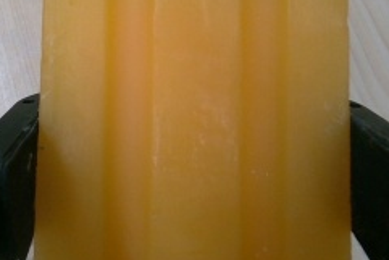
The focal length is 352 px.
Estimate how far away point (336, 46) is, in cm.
7.6
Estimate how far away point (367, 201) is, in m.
0.072
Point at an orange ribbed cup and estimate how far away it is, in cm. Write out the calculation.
Position in the image: (192, 110)
Opposite edges: (39, 110), (347, 110)
Size in the image = 347 - 39 = 308 px
Actual size ≈ 6.7 cm
Depth = focal length * actual size / size in the image = 352 * 6.7 / 308 = 7.7 cm
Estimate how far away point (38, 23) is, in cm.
19.8
